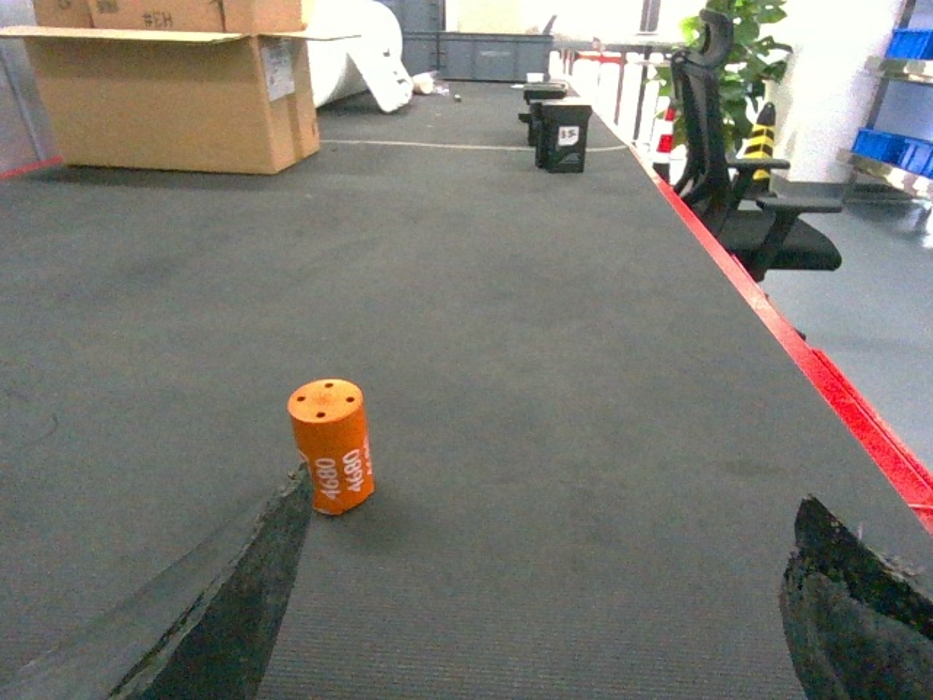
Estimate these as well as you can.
The orange cap is approximately 4.2 centimetres in width.
At full length, the orange cap measures close to 8.5 centimetres.
